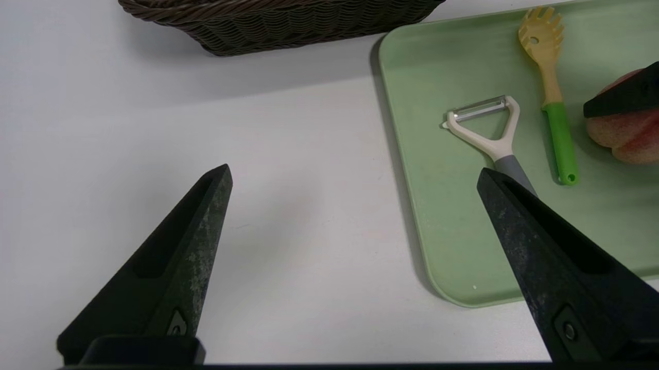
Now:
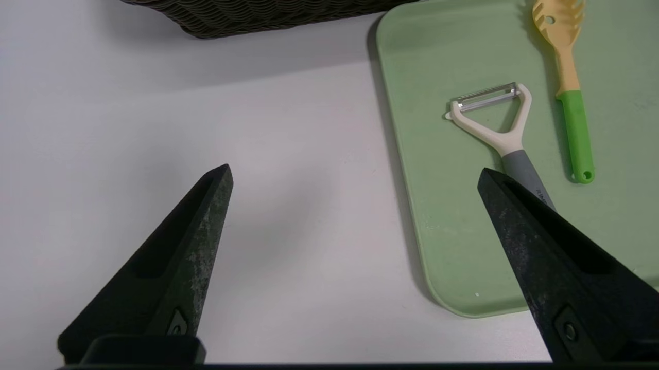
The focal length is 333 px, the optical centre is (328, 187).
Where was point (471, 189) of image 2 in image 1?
[470, 190]
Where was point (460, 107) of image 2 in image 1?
[456, 117]
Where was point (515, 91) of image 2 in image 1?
[504, 103]
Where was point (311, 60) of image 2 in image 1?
[319, 76]
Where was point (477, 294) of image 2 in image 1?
[475, 287]
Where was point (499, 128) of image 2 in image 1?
[491, 136]
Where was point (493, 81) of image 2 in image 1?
[485, 94]
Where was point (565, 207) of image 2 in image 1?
[553, 207]
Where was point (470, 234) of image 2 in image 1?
[467, 231]
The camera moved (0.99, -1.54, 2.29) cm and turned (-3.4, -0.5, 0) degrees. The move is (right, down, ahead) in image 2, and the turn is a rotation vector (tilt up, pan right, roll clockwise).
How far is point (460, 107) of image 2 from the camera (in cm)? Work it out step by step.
In image 1: (456, 117)
Lens distortion: small
With the camera's turn undone = (456, 117) rotated by (3.4, 0.5, 0) degrees = (461, 96)
Disparity in y = 96 − 107 = -11 px
Pixels from centre = 96 − 187 = -91 px
Depth = (focal length × move down − pixels from centre × move ahead) / disparity = (333 × (-1.54) − (-91) × 2.29) / (-11) = (-512.82 − (-208.39)) / (-11) = -304.43 / (-11) = 27.7 cm
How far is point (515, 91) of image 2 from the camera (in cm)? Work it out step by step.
In image 1: (504, 103)
Lens distortion: small
With the camera's turn undone = (504, 103) rotated by (3.4, 0.5, 0) degrees = (511, 81)
Disparity in y = 81 − 91 = -10 px
Pixels from centre = 81 − 187 = -106 px
Depth = (focal length × move down − pixels from centre × move ahead) / disparity = (333 × (-1.54) − (-106) × 2.29) / (-10) = (-512.82 − (-242.74)) / (-10) = -270.08 / (-10) = 27.0 cm
